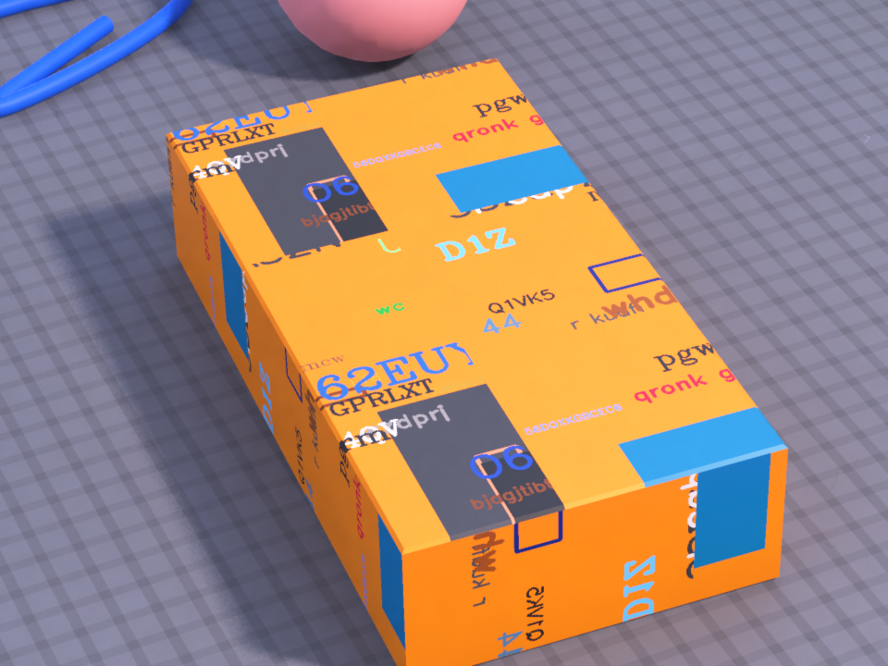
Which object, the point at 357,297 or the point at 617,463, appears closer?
the point at 617,463

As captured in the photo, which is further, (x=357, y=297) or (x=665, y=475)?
(x=357, y=297)

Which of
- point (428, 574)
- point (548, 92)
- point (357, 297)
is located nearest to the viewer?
point (428, 574)

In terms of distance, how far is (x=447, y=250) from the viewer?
2.229 ft

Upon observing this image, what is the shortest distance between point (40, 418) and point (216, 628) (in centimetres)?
8.6

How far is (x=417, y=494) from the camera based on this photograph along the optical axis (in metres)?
0.612

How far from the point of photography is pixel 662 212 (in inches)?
29.73

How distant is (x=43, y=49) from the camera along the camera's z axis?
0.822 m

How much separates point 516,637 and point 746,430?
66mm

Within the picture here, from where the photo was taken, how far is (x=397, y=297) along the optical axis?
2.184 ft

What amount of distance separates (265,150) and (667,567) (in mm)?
155

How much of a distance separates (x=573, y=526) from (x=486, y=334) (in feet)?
0.198

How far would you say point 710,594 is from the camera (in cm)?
64.1

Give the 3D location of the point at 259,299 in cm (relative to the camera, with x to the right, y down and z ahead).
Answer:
(-4.2, -0.8, 66.7)

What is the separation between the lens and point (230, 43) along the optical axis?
822 mm

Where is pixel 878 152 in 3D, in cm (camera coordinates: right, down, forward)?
(11.4, -4.8, 77.4)

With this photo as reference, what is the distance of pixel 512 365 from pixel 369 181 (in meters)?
0.078

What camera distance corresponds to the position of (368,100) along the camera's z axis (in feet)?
2.392

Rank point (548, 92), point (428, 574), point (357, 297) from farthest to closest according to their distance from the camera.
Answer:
1. point (548, 92)
2. point (357, 297)
3. point (428, 574)

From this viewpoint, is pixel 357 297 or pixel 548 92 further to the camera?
pixel 548 92

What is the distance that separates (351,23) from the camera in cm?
78.3

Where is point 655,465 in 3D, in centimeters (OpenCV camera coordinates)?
(4.4, 2.8, 61.8)

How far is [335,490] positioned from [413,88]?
133 millimetres
